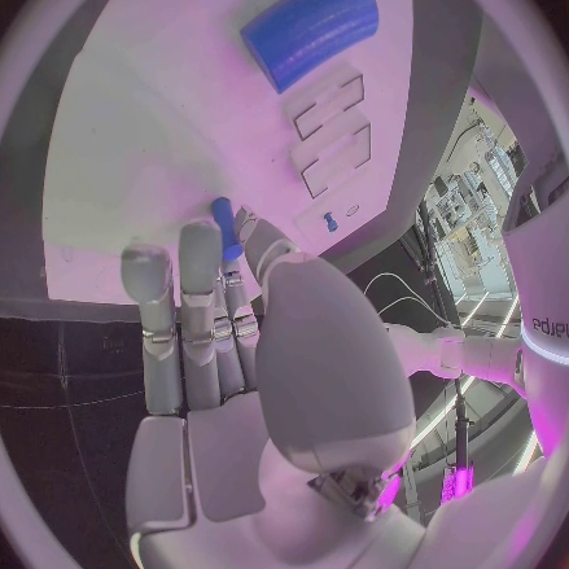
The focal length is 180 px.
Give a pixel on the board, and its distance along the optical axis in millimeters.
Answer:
(154, 145), 76 millimeters

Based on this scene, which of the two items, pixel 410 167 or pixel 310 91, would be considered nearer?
pixel 310 91

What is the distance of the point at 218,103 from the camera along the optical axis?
0.254ft

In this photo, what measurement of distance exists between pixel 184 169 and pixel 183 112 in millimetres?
35

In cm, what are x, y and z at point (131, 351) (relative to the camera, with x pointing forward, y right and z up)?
(55.4, -65.0, -23.2)

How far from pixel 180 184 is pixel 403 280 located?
0.801 m

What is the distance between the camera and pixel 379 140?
15.1cm

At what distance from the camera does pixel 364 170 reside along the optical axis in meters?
0.185

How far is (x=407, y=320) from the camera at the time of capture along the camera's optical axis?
630mm

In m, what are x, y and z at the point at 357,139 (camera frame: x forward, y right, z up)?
(0.121, 0.062, 0.097)

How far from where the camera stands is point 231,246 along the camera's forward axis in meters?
0.121

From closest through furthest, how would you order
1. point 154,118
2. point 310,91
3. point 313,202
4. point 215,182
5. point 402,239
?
point 154,118 → point 310,91 → point 215,182 → point 313,202 → point 402,239

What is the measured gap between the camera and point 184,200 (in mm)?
121

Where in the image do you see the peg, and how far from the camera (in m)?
[226, 226], 0.122 m

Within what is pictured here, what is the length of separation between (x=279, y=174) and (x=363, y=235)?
0.308m

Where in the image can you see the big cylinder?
(310, 30)

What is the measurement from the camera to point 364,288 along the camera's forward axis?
2.277 feet

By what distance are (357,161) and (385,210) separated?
0.236 metres

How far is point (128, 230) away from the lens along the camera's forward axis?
0.109 metres

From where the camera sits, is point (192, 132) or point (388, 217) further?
point (388, 217)
